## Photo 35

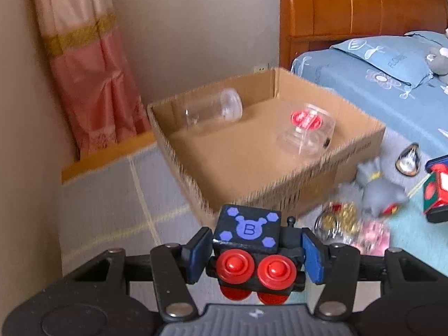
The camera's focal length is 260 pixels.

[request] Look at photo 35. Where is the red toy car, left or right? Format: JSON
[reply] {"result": "right"}
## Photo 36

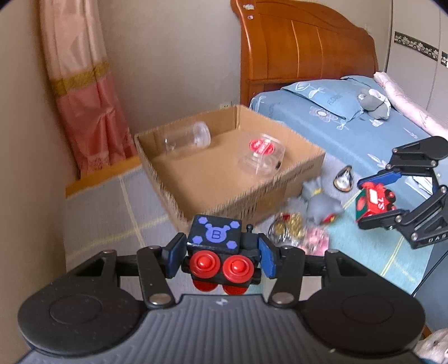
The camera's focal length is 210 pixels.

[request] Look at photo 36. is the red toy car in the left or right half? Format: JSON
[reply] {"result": "right"}
